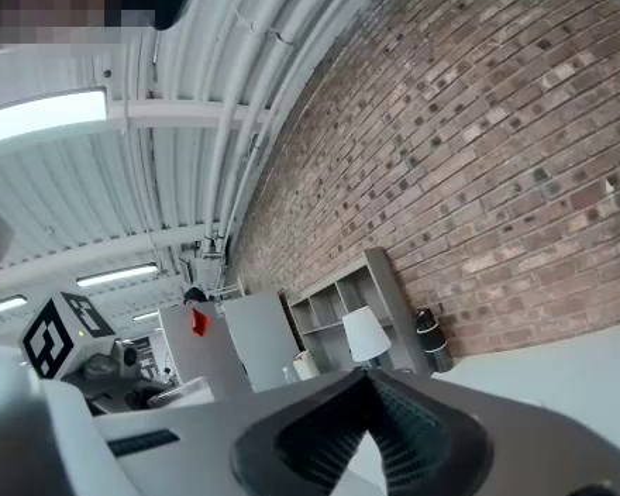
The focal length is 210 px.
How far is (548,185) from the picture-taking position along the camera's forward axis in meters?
0.356

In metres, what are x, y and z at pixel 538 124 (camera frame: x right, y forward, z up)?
(0.625, 0.347, 0.389)

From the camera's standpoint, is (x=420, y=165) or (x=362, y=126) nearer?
(x=420, y=165)

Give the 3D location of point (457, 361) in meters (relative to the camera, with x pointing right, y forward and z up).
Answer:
(0.554, 0.631, -0.449)

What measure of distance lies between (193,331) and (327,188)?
130.9 centimetres

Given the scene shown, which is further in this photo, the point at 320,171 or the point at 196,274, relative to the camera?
the point at 196,274

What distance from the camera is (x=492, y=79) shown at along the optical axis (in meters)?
0.430

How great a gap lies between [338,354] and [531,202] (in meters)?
1.387

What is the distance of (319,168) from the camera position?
1.262 meters

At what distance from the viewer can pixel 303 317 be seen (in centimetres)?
146.9

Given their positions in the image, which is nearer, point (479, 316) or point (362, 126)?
point (479, 316)

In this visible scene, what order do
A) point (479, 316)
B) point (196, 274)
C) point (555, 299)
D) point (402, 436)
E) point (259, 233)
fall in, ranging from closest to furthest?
point (402, 436)
point (555, 299)
point (479, 316)
point (259, 233)
point (196, 274)

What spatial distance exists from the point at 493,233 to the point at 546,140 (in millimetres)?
338

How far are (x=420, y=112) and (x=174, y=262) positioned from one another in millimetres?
4224

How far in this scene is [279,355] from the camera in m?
1.703

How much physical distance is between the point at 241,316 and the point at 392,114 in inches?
67.21

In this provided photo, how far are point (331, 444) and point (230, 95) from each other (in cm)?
164.1

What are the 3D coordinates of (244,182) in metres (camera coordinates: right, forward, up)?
(-0.617, 1.999, 0.601)

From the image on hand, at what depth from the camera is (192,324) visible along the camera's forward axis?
4.709ft

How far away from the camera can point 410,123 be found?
72.3 centimetres

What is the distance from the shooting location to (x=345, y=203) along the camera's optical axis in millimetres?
1107

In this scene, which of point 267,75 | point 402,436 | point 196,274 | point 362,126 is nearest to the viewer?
point 402,436

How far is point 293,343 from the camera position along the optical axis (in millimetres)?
1796
